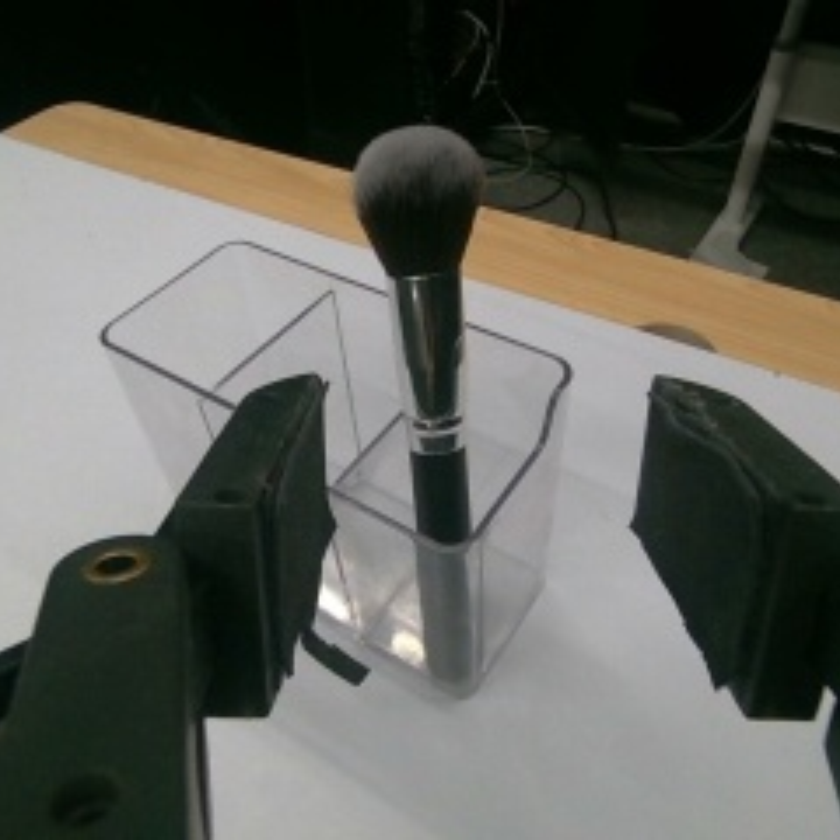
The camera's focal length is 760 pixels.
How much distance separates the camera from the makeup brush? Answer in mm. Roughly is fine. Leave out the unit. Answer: 187
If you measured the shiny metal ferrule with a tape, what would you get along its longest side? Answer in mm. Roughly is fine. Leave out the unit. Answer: 48
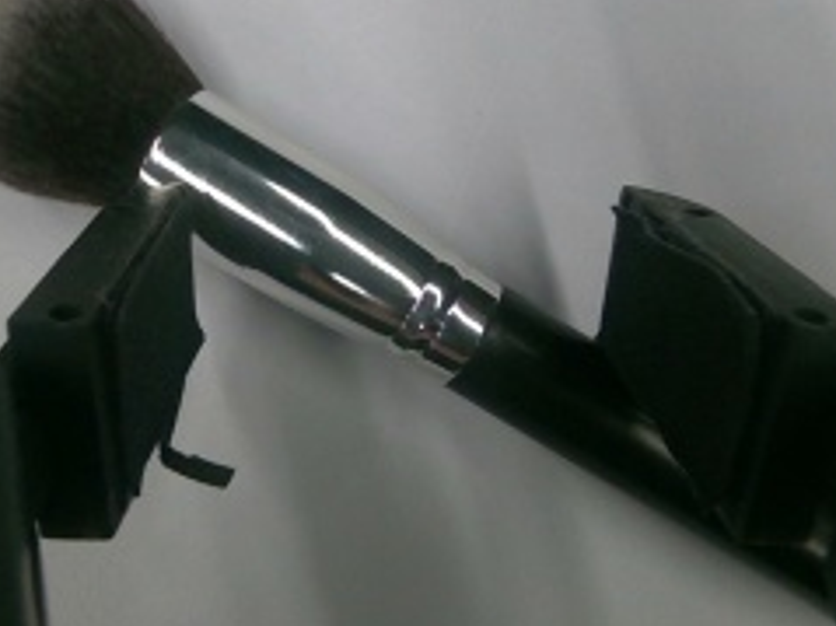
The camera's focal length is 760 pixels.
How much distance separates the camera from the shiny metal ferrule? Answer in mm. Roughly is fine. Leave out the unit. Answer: 102
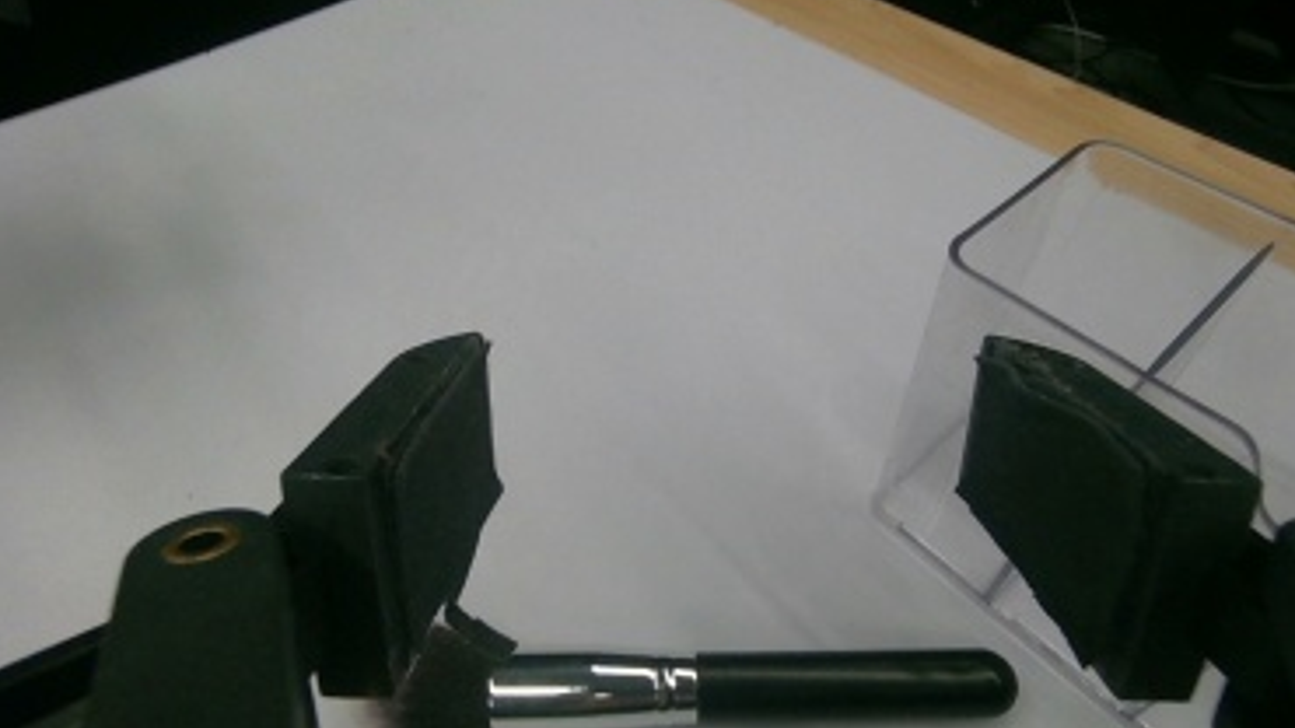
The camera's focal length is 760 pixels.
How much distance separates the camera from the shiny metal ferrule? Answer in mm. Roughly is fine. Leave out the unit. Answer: 185
